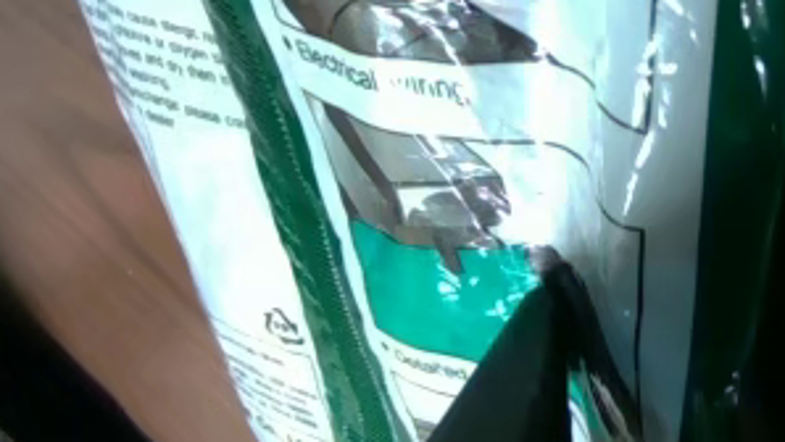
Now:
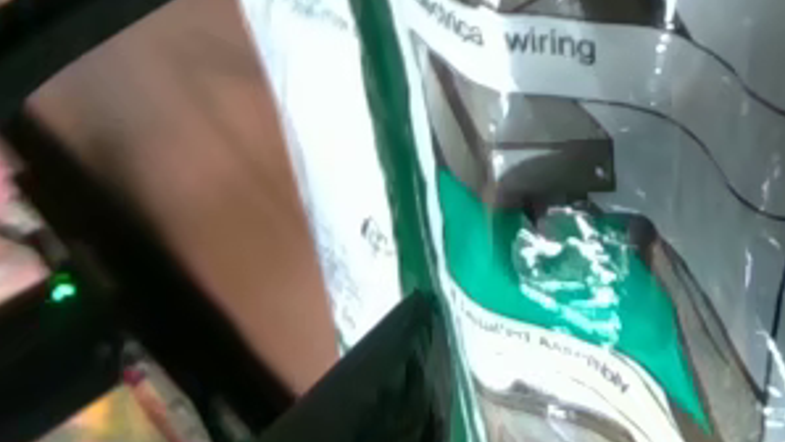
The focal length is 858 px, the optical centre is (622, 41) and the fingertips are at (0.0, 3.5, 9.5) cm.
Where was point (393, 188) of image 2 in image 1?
[301, 259]
